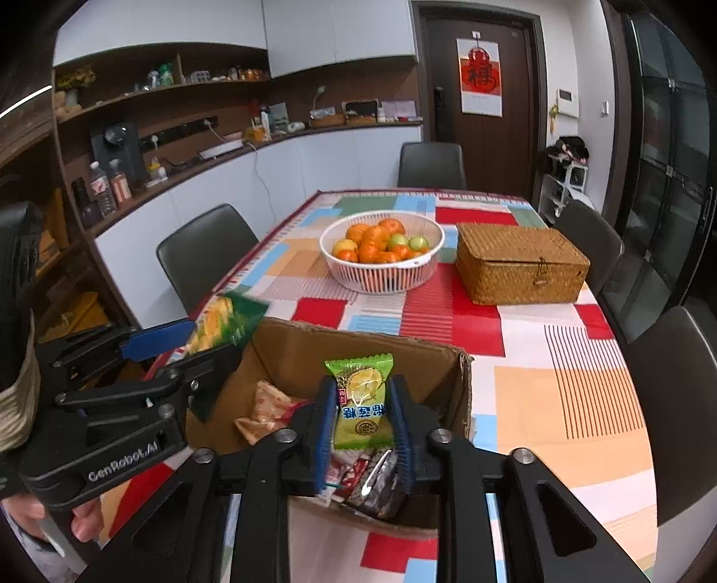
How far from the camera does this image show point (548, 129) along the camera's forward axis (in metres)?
1.40

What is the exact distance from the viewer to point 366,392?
0.347 feet

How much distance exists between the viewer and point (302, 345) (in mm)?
267

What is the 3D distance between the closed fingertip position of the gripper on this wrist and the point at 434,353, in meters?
0.11

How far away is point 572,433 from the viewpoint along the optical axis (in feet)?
0.85

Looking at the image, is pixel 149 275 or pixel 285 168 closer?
pixel 149 275

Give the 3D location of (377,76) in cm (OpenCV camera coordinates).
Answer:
(10.7, -169.5, 148.5)

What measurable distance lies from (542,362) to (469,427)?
286 millimetres

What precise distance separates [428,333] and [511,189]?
2217mm

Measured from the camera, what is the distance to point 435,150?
1387 millimetres

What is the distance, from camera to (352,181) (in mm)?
1849

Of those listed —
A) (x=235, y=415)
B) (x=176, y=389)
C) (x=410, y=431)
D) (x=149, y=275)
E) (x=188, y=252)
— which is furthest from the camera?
(x=149, y=275)

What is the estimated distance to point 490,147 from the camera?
179.7 cm

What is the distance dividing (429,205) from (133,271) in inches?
43.12

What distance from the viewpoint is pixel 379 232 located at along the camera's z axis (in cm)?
57.1

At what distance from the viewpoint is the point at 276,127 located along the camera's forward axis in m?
1.76

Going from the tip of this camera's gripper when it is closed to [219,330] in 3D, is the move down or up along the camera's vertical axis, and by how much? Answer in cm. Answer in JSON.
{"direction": "up", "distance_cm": 2.3}

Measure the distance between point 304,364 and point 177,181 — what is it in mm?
1089

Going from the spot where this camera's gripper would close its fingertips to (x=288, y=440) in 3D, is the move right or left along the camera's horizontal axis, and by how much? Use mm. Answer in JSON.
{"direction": "left", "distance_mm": 23}

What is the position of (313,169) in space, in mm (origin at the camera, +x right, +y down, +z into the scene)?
(-365, -1030, 1836)

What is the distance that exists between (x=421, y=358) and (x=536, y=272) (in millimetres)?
327

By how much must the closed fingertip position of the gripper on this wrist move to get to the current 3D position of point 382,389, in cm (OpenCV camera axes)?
(0.6, -0.4, -2.3)

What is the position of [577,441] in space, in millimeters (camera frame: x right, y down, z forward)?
(280, 174, 248)

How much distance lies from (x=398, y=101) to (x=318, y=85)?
0.64 meters

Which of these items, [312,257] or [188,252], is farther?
[188,252]

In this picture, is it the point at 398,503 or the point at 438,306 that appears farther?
the point at 438,306

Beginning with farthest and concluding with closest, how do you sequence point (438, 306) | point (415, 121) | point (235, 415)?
point (415, 121) → point (438, 306) → point (235, 415)
